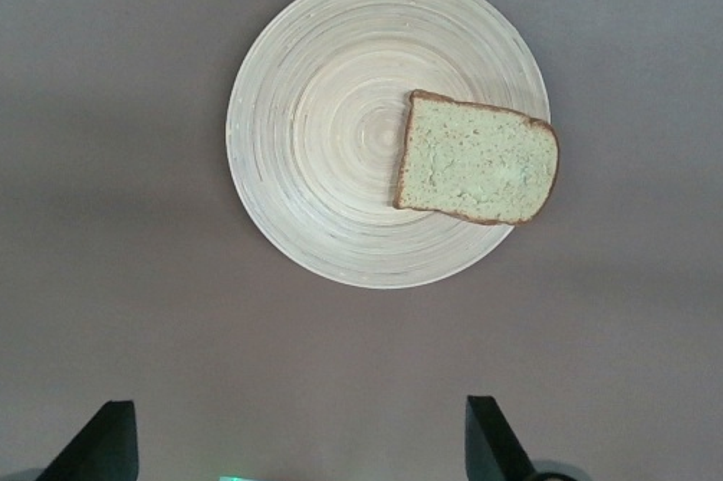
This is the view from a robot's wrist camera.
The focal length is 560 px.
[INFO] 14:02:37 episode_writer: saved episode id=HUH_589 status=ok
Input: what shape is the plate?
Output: The plate is round.
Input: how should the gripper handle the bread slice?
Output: Grip gently, so it doesn't squash or tear.
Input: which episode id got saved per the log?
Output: The saved episode id is HUH_589.
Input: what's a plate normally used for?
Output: It's normally used for holding or serving food.
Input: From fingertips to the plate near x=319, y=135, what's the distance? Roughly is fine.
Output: roughly 404 mm
